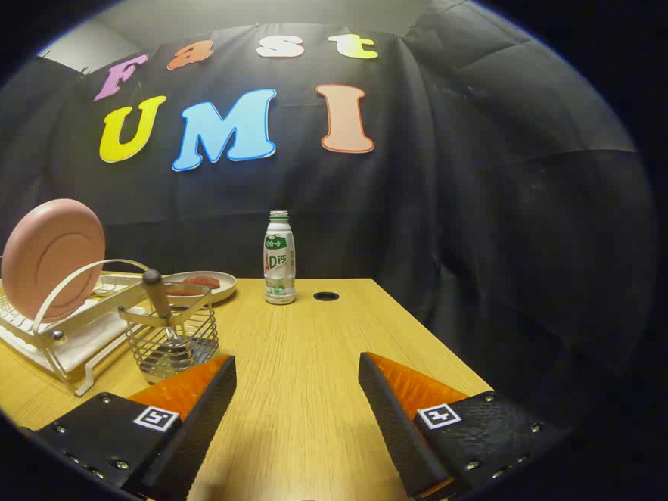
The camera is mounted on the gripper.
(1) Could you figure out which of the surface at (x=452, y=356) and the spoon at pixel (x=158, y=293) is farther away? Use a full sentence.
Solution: When the surface at (x=452, y=356) and the spoon at pixel (x=158, y=293) are compared by camera distance, the farther is the surface at (x=452, y=356).
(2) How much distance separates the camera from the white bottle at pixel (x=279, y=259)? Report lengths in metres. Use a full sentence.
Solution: Along the camera's viewing axis, the white bottle at pixel (x=279, y=259) is 0.433 m out.
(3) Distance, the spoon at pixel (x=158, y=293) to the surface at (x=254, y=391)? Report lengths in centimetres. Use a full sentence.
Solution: Between the spoon at pixel (x=158, y=293) and the surface at (x=254, y=391), the distance is 13.3 cm.
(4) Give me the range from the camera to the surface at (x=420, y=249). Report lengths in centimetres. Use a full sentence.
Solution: Relative to the camera, the surface at (x=420, y=249) sits at a depth of 73.7 cm.
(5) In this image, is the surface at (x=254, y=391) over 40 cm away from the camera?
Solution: nope
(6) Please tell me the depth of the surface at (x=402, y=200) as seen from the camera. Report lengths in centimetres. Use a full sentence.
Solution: In this image, the depth of the surface at (x=402, y=200) is roughly 71.1 cm.
